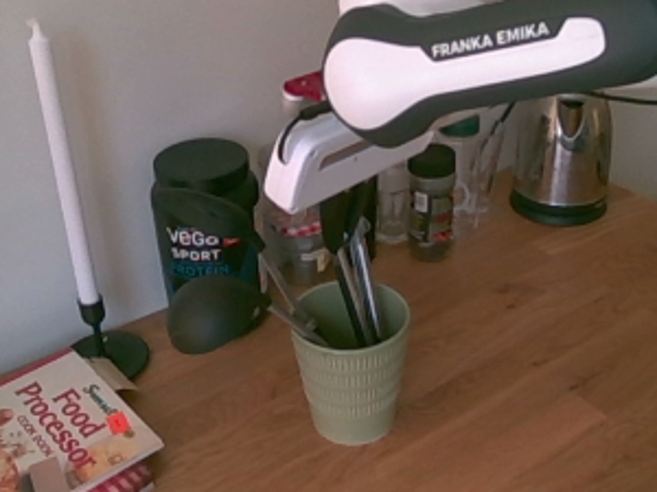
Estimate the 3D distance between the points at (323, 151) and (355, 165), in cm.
6.0
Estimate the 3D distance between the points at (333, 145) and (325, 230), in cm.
14.6
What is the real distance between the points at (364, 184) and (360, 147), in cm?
6.3
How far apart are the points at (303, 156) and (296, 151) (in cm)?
0.7
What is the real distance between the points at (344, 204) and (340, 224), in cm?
2.5
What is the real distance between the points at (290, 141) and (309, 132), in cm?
2.0
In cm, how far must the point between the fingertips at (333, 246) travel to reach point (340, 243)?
1.9
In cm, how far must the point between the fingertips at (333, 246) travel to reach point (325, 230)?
2.6
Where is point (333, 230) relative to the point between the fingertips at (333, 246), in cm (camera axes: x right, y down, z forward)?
0.1, -1.6, -3.1
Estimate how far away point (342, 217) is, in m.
0.841
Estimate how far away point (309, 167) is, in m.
0.733
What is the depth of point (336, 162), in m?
0.761
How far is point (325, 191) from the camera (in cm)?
77.4
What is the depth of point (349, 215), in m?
0.848
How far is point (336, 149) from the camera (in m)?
0.753
